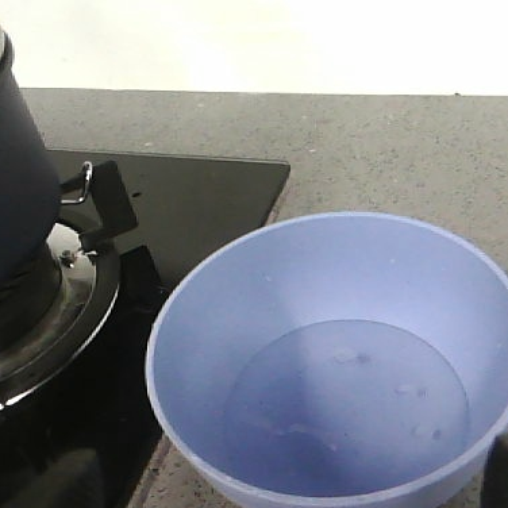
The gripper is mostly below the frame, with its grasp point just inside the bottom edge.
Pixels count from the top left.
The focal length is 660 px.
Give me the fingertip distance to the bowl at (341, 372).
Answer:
Approx. 0.20m
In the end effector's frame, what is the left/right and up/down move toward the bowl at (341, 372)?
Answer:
0.02m right / 0.07m down
